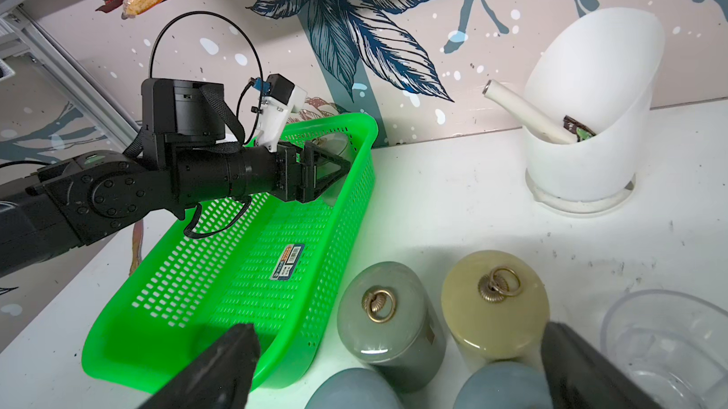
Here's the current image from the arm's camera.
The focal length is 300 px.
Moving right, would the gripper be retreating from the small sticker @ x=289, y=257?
yes

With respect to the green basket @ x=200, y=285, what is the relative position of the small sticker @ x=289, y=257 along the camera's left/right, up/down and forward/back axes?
11.8 cm right, 3.1 cm up and 1.9 cm forward

